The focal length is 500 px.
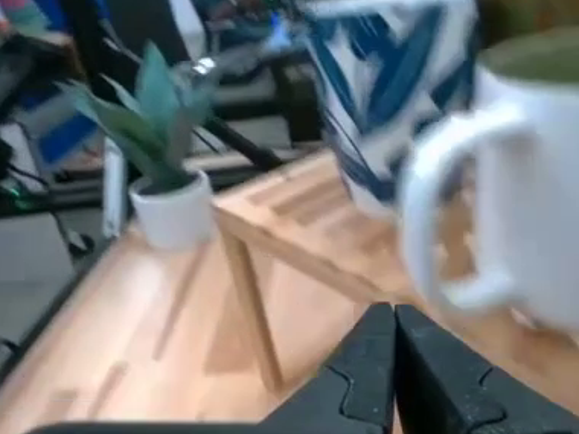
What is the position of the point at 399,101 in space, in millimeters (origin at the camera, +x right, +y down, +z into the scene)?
(53, -55, 232)

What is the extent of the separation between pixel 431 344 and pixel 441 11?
0.182 meters

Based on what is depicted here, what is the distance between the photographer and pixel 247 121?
139.7 centimetres

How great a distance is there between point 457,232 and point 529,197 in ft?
0.341

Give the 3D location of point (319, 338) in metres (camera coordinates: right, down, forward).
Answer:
(0.029, 0.117, 0.467)

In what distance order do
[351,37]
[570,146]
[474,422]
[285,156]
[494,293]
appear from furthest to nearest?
[285,156] > [351,37] > [494,293] > [570,146] > [474,422]

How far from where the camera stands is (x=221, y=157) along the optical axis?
102.2 cm

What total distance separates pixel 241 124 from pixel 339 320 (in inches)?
39.19

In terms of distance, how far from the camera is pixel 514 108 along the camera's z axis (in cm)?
14.1

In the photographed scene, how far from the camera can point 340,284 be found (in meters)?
0.249

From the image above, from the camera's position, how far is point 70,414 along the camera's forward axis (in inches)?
17.58

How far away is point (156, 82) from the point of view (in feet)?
2.485

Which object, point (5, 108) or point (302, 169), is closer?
point (302, 169)

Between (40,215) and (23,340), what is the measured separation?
1.544 feet

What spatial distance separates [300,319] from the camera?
503mm

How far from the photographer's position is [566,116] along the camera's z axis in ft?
0.428

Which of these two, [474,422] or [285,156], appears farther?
[285,156]

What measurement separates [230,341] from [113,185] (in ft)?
1.461

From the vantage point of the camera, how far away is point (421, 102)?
0.232m

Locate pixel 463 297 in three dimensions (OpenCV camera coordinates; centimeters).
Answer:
(6.0, 2.8, 16.2)

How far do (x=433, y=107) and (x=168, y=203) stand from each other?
0.503 m

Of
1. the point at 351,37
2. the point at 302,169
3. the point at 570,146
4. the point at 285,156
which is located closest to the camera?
the point at 570,146

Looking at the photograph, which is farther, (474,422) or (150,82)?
(150,82)
